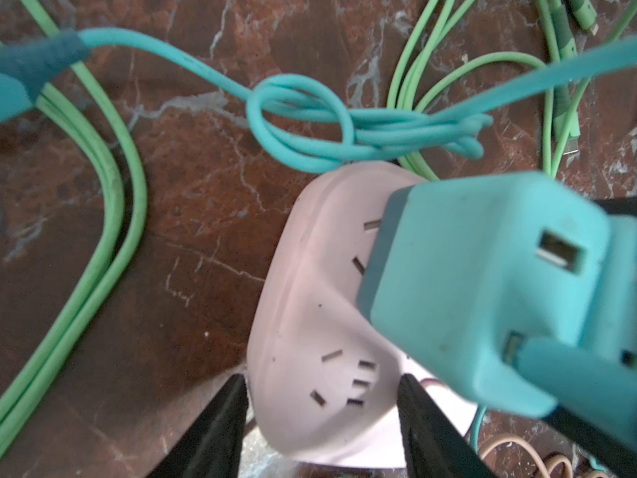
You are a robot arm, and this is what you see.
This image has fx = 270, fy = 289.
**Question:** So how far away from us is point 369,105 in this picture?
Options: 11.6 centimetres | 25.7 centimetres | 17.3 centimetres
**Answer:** 11.6 centimetres

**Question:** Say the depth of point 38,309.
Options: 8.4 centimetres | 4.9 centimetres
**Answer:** 8.4 centimetres

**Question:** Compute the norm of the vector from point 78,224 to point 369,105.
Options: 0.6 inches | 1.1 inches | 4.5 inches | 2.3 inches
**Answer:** 4.5 inches

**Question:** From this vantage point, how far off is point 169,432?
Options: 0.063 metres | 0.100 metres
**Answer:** 0.100 metres

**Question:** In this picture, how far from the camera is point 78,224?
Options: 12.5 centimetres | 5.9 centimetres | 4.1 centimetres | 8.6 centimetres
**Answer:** 8.6 centimetres

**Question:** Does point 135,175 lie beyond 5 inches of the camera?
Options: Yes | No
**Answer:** No

